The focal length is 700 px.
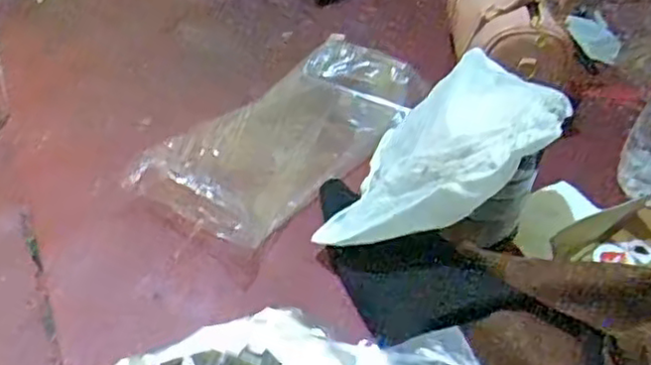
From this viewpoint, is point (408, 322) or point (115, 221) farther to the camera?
point (115, 221)

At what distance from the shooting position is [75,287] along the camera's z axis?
698 millimetres

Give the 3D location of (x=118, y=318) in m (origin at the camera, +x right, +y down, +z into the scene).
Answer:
(-0.198, 0.131, 0.666)

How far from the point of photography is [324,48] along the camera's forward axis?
102.6 centimetres

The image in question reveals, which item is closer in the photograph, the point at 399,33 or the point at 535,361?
the point at 535,361

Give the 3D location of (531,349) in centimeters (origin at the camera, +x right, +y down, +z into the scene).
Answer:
(17.7, 14.4, 59.8)

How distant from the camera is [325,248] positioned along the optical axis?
724 millimetres

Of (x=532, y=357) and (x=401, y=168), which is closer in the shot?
(x=532, y=357)

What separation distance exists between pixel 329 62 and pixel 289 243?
343 millimetres

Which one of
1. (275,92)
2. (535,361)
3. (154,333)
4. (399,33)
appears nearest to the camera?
(535,361)

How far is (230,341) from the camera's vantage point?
25.01 inches

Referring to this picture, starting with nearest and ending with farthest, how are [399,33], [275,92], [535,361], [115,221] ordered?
[535,361] < [115,221] < [275,92] < [399,33]

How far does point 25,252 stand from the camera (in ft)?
2.430

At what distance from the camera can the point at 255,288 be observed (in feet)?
2.323

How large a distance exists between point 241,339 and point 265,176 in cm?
24.8

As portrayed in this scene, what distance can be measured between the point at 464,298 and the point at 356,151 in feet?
0.999

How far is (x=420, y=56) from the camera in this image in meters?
1.107

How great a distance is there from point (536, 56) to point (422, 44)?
0.255 meters

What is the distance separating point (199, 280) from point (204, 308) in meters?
0.031

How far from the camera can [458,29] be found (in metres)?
1.056

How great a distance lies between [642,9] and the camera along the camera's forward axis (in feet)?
4.323

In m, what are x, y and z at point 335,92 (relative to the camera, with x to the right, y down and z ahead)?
(0.014, -0.125, 0.966)

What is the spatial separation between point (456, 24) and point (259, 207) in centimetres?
45.9
